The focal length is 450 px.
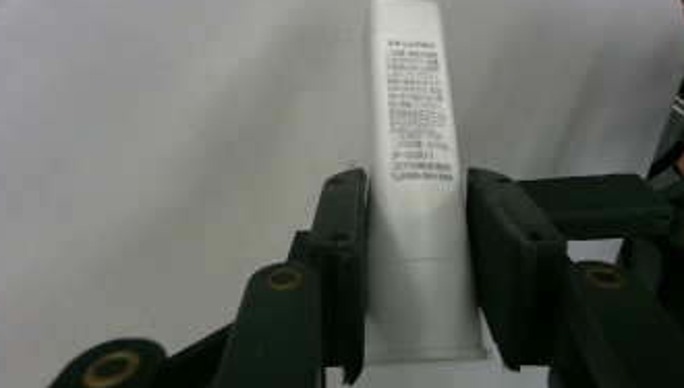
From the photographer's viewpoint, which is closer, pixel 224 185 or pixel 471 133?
pixel 224 185

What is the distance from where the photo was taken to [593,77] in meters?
0.219

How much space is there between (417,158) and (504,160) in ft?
0.420

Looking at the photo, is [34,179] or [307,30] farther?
[307,30]

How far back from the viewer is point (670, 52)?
0.774ft

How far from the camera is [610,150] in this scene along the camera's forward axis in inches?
8.25

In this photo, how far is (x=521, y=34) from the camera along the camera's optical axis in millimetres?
216

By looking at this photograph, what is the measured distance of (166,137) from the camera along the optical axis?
167 millimetres

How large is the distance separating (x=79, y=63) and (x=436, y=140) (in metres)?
0.145

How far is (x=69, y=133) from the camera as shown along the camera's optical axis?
0.527 feet

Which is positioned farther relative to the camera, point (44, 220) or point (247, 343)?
point (44, 220)

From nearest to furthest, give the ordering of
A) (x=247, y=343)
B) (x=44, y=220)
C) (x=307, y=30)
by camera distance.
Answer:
(x=247, y=343)
(x=44, y=220)
(x=307, y=30)

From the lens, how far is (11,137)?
0.157 metres

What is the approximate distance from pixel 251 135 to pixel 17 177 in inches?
2.99

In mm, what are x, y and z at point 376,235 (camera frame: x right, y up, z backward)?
(6, -7, -81)

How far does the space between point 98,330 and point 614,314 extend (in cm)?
14.7

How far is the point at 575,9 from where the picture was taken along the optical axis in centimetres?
22.8

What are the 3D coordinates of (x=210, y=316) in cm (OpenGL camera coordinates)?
(-4.4, -4.1, -15.6)

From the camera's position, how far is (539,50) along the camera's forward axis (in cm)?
21.6

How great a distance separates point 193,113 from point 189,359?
0.405ft

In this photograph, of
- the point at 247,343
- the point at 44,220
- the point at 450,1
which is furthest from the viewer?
the point at 450,1

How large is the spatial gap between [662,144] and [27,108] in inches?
11.07

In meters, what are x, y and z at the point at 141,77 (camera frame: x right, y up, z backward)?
(-0.074, 0.043, -0.170)
